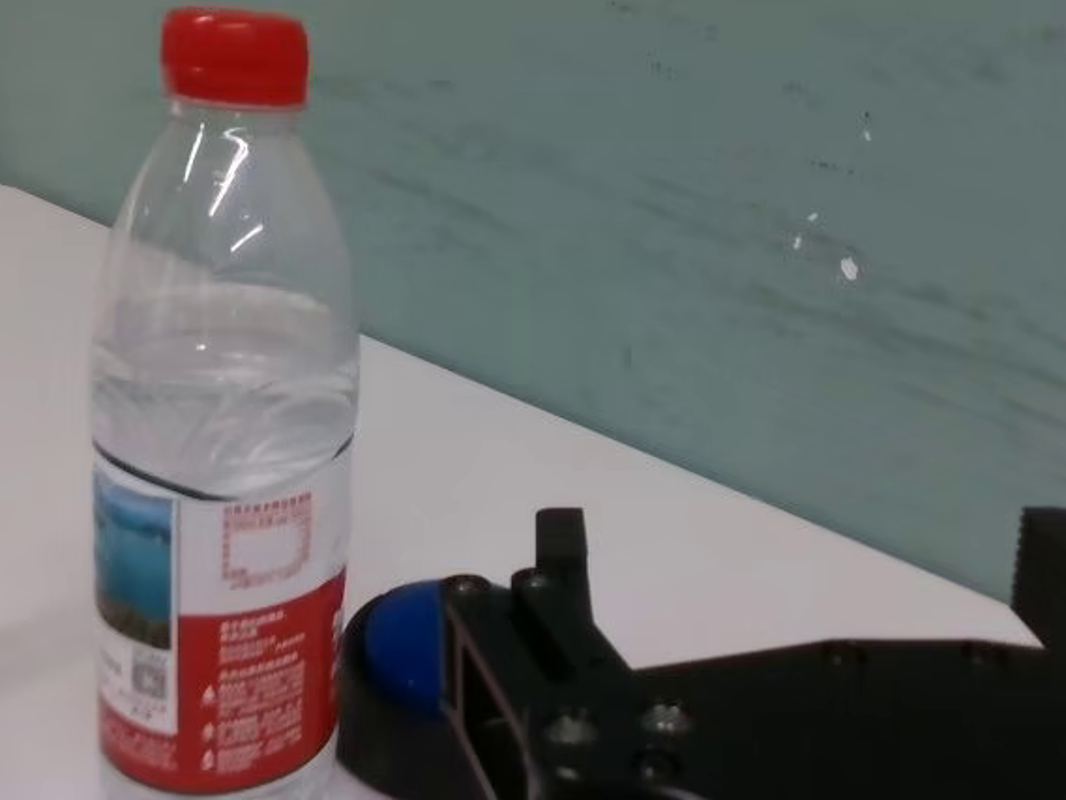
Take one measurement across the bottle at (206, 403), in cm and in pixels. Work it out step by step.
Real size ≈ 6.1 cm
Edges: (90, 403), (355, 403)
Apparent size = 355 - 90 = 265 px
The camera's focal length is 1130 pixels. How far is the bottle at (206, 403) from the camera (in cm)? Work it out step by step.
Distance from the camera = focal length × real size / apparent size = 1130 × 6.1 / 265 = 26.0 cm
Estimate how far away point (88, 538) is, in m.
0.463
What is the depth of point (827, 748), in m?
0.105
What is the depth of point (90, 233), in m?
0.838
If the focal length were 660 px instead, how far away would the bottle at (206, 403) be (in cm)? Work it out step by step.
Distance from the camera = focal length × real size / apparent size = 660 × 6.1 / 265 = 15.2 cm
